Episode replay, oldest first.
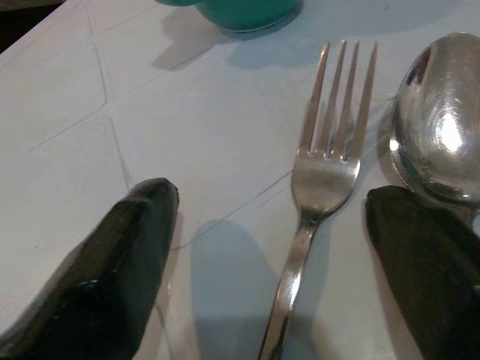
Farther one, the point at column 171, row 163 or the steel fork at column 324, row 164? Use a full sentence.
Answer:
Of the point at column 171, row 163 and the steel fork at column 324, row 164, the more distant from the viewpoint is the point at column 171, row 163.
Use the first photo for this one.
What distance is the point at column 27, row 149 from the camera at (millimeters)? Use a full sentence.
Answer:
The distance between the camera and the point at column 27, row 149 comes out to 170 mm.
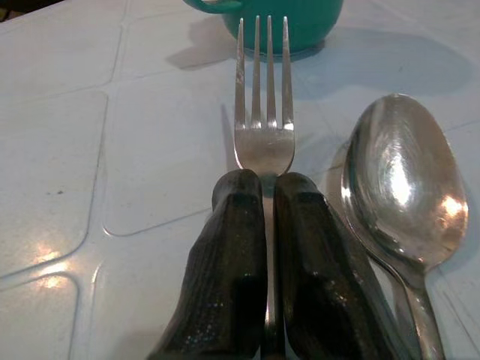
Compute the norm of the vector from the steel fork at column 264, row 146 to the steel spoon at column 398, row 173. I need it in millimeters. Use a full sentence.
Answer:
A straight line from the steel fork at column 264, row 146 to the steel spoon at column 398, row 173 would be 51 mm long.
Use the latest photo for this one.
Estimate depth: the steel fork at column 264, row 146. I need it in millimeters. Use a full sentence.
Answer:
The distance between the lens and the steel fork at column 264, row 146 is 126 mm.
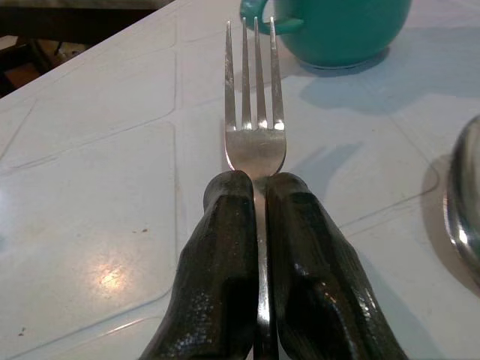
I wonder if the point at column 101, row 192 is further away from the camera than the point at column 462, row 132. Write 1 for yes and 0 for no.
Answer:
1
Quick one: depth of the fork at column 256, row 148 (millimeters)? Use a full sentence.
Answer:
The depth at the fork at column 256, row 148 is 129 mm.
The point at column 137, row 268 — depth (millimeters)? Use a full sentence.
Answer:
The point at column 137, row 268 sits 109 mm from the camera.
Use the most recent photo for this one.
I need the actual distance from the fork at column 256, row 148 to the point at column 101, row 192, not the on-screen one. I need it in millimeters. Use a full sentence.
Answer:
Taking depth into account, the fork at column 256, row 148 and the point at column 101, row 192 are 74 mm apart.
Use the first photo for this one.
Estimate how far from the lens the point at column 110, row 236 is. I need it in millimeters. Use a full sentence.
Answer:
Along the camera's viewing axis, the point at column 110, row 236 is 66 mm out.
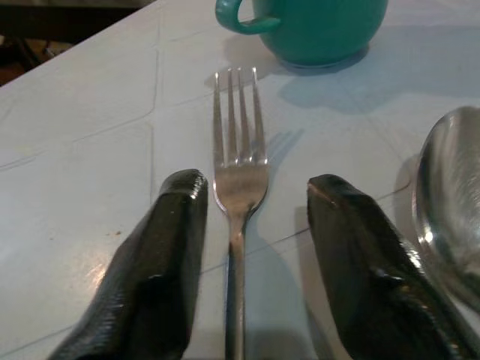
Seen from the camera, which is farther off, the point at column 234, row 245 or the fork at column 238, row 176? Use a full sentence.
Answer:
As for the point at column 234, row 245 and the fork at column 238, row 176, the farther away is the fork at column 238, row 176.
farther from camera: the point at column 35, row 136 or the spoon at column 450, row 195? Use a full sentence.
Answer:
Out of the point at column 35, row 136 and the spoon at column 450, row 195, the one further from the camera is the point at column 35, row 136.
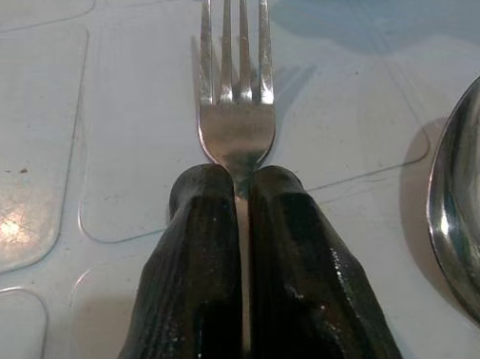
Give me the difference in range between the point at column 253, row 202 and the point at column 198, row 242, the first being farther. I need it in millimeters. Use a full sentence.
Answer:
Relative to the point at column 198, row 242, the point at column 253, row 202 is further back by 28 mm.
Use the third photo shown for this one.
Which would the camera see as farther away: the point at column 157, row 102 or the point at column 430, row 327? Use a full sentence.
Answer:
Ranking the point at column 157, row 102 and the point at column 430, row 327 by depth, the farther comes out as the point at column 157, row 102.
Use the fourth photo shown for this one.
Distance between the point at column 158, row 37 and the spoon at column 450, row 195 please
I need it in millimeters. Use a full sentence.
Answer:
The estimated distance from the spoon at column 450, row 195 to the point at column 158, row 37 is 243 mm.
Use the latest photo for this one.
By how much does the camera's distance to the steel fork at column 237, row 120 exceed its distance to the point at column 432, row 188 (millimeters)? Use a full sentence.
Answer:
From the viewpoint, the steel fork at column 237, row 120 is farther than the point at column 432, row 188 by approximately 26 mm.
